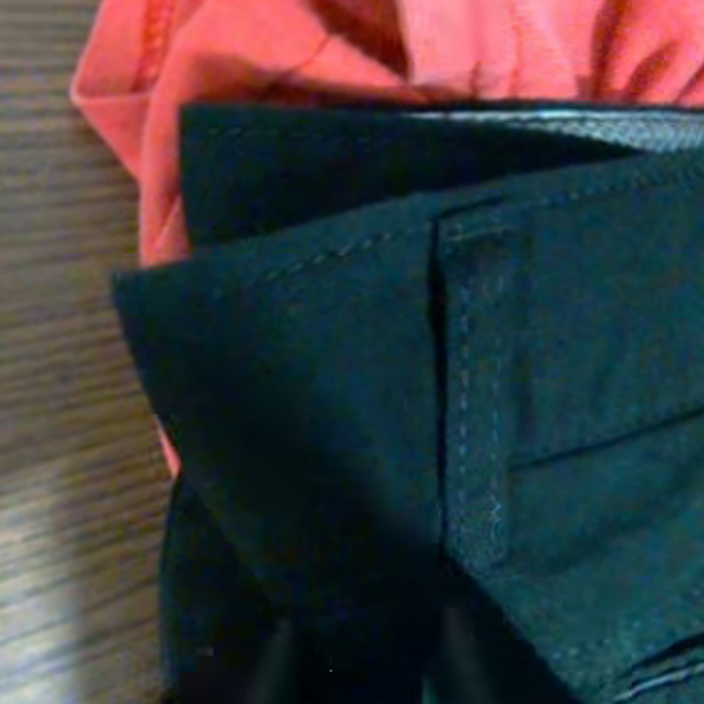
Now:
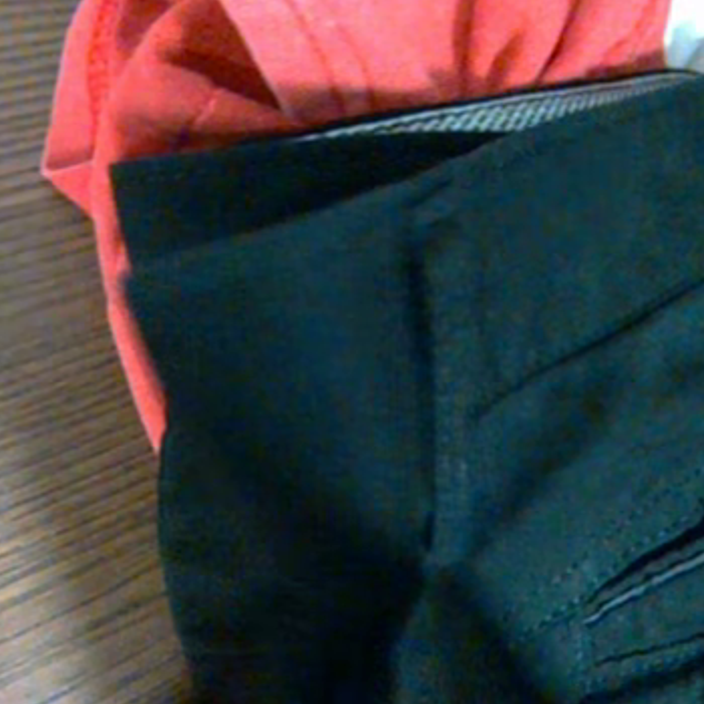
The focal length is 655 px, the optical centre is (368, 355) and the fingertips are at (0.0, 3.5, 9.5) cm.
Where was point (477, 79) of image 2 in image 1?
[615, 84]
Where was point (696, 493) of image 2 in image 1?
out of view
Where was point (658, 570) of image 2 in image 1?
out of view
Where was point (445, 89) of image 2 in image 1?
[581, 88]
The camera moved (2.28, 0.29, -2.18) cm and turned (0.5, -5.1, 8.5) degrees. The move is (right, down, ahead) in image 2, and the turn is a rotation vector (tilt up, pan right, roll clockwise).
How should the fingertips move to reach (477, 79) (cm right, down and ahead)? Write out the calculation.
Match in image 1: (615, 84)
Lens distortion: small
Without the rotation = (615, 84) rotated by (-0.5, 5.1, -8.5) degrees = (638, 42)
Parallax in x = 638 − 477 = 161 px
Pixels from centre = 638 − 368 = 270 px
Depth = (focal length × move right − pixels from centre × move ahead) / parallax = (655 × 2.28 − 270 × (-2.18)) / 161 = (1493.4 − (-588.6)) / 161 = 2082 / 161 = 12.9 cm
Right of the camera = (x − centre x) × depth / focal length = (477 − 368) × 12.9 / 655 = 2.1 cm
Down from the camera = (y − centre y) × depth / focal length = (79 − 355) × 12.9 / 655 = -5.4 cm
From the fingertips = (right, down, depth) − fingertips = (2.1, -5.4, 12.9) − (0.0, 3.5, 9.5) = (2.1, -8.9, 3.4) cm
If I closed now, would that point be between the fingertips? no
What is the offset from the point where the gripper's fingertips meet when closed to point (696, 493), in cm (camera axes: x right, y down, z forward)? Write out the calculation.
Match in image 1: out of view, so can't triangulate
Depth by eye ≈ 14.8 cm
Right of the camera = (x − centre x) × depth / focal length = (696 − 368) × 14.8 / 655 = 7.4 cm
Down from the camera = (y − centre y) × depth / focal length = (493 − 355) × 14.8 / 655 = 3.1 cm
From the fingertips = (right, down, depth) − fingertips = (7.4, 3.1, 14.8) − (0.0, 3.5, 9.5) = (7.4, -0.4, 5.3) cm
If I closed now, would that point be between the fingertips? no
